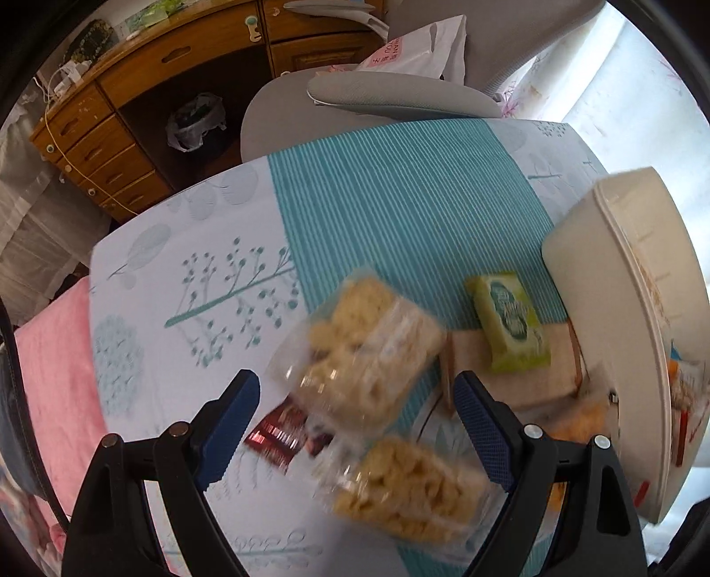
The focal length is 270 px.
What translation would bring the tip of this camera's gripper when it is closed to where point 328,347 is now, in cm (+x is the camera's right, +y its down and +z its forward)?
(-1.2, -1.2, 0.1)

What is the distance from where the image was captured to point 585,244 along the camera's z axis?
134mm

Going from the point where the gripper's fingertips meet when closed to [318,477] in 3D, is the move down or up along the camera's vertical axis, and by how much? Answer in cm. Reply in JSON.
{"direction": "down", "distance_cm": 6.8}

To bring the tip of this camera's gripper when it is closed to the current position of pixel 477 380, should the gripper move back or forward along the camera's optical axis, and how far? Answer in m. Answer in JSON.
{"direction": "back", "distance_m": 0.031}

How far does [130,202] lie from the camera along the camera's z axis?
782mm

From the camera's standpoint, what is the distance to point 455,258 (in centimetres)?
18.7

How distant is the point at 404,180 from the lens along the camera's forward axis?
7.97 inches

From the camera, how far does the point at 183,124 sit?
816 mm

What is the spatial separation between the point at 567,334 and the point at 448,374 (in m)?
0.109

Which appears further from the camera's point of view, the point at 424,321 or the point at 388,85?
the point at 388,85

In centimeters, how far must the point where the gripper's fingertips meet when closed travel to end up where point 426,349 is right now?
4.1

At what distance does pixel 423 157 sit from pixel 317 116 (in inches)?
15.75

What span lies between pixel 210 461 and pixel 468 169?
0.876 ft

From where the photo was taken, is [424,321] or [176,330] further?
[176,330]

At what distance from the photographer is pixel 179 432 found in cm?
6.5

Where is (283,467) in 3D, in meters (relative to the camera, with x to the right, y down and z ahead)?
(-0.042, 0.100, 0.139)

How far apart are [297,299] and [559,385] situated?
19.8 centimetres

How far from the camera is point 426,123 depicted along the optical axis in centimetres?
22.4

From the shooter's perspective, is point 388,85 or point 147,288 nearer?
point 147,288

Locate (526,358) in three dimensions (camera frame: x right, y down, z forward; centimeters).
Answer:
(10.3, 3.4, 13.7)

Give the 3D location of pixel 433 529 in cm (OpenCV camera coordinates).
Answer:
(4.7, 13.2, 11.2)

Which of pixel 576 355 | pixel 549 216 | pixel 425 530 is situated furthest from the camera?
pixel 549 216

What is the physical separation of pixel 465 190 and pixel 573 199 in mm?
150

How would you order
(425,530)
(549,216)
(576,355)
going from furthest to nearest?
1. (549,216)
2. (576,355)
3. (425,530)

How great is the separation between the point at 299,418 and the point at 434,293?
0.118 m

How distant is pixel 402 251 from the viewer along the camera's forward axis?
0.187 meters

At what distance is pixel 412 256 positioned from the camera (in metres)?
0.186
